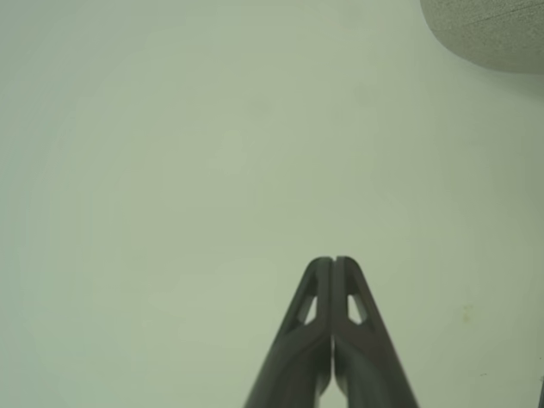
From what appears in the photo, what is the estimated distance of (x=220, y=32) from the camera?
0.517m

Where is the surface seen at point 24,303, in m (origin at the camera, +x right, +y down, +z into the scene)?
(-0.338, 0.139, 0.625)

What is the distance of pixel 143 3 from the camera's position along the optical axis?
51.3 centimetres

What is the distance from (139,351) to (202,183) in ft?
0.916

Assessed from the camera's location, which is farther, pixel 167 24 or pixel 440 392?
pixel 440 392

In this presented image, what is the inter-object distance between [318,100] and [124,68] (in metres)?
0.223

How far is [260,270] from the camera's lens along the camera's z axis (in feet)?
1.975

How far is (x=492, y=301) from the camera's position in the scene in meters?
0.600

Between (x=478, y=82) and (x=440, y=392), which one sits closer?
(x=478, y=82)

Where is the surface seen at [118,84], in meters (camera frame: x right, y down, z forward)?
(-0.173, -0.135, 0.538)

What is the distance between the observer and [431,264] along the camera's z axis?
0.588 meters

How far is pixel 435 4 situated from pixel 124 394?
67.3 centimetres

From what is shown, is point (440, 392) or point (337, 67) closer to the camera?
point (337, 67)

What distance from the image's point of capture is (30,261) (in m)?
0.605

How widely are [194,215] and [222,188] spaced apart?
53 millimetres

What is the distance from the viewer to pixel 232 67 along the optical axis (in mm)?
527

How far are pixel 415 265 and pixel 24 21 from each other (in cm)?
55.6

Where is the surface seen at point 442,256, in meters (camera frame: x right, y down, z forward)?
(0.249, 0.076, 0.584)

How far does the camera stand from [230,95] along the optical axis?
53.6 centimetres

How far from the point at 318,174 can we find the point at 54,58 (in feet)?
1.061

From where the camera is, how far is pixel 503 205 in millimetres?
558
